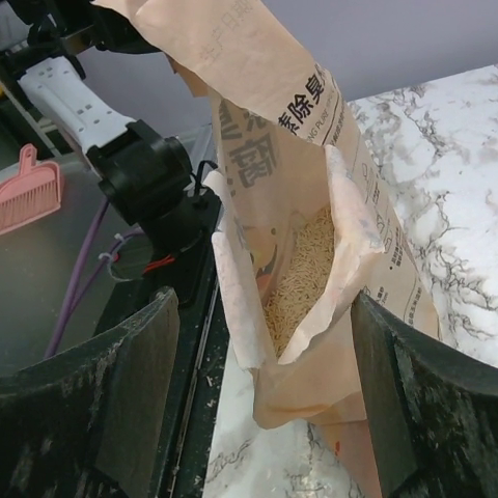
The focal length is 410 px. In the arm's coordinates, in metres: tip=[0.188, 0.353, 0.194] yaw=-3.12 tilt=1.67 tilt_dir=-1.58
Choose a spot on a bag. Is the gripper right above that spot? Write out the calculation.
Bag: at (295, 160)
Spot straight below the gripper: (264, 305)
Gap right in the image: about 0.011 m
Gap up in the image: about 0.114 m
Image right, in the arm's axes = (cos(yaw), sin(yaw)) = (cos(-3.12), sin(-3.12)) = (-1.000, -0.022)
Image up, in the arm's axes = (-sin(yaw), cos(yaw)) = (0.022, -1.000)
Move = gap right * image right + gap up * image up = 0.011 * (-1.000, -0.022) + 0.114 * (0.022, -1.000) = (-0.008, -0.114) m
New position = tip + move = (0.188, 0.353) + (-0.008, -0.114) = (0.180, 0.239) m
Distance to move = sqrt((-0.008)^2 + (-0.114)^2) = 0.114 m
Lined up (within 0.02 m)? 0.114 >= 0.02, so no
